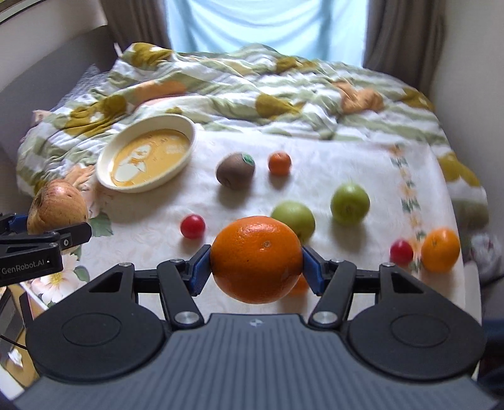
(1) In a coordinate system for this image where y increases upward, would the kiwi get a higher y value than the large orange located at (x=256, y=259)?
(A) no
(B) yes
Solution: B
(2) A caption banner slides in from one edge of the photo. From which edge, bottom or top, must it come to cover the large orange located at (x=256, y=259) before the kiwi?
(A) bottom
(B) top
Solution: A
